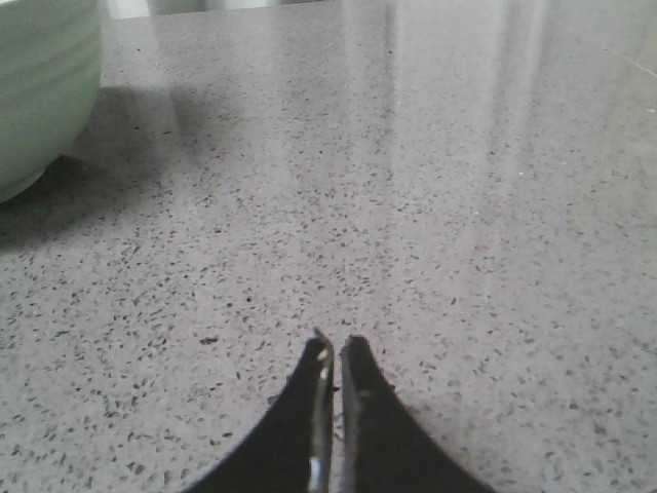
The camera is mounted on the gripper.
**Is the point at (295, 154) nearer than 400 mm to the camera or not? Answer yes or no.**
Yes.

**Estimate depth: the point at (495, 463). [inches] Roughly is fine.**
5 in.

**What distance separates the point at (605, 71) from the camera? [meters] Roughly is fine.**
0.36 m.

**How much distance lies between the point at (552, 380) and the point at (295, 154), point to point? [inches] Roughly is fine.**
7 in.

